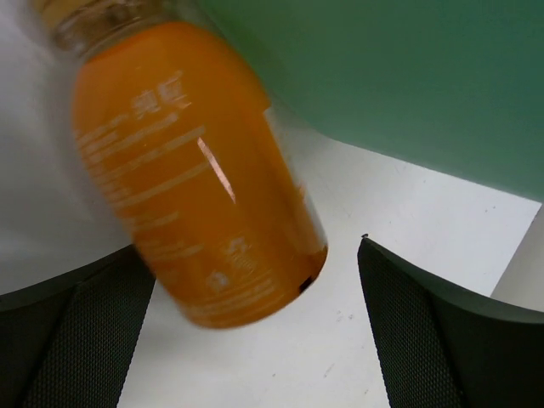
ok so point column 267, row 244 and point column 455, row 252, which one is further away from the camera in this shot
point column 455, row 252

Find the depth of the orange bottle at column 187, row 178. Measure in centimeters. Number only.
9.4

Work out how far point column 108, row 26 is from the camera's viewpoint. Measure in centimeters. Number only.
8.8

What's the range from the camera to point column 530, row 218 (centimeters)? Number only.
52.4

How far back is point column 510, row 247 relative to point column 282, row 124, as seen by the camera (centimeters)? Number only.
32.8

